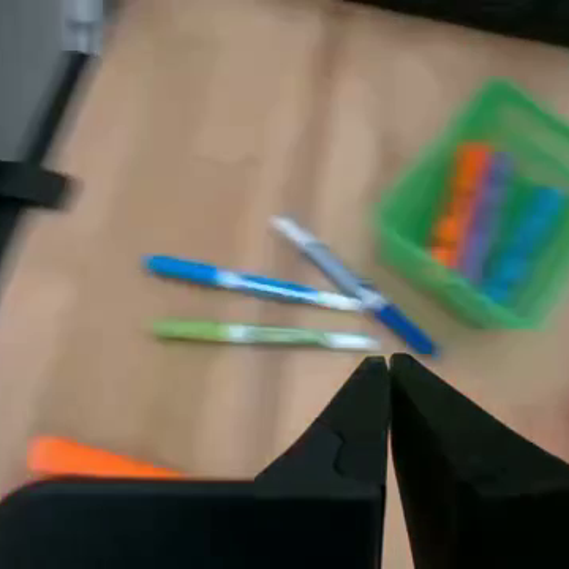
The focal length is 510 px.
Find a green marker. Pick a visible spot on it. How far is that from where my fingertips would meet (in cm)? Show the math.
Where the fingertips would meet: pixel (382, 372), depth ≈ 10.9 cm
Green marker: pixel (195, 331), depth ≈ 29.3 cm
Forward = object depth - fingertip depth = 29.3 - 10.9 = 18.4 cm
Right of the fingertips ≈ -9.0 cm
Down from the fingertips ≈ 0.8 cm
Straight-line distance = √(forward² + right² + down²) = √(18.4² + (-9.0)² + 0.8²) = 20.5 cm
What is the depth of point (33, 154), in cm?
32.2
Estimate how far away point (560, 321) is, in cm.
32.8
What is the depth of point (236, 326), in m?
0.298
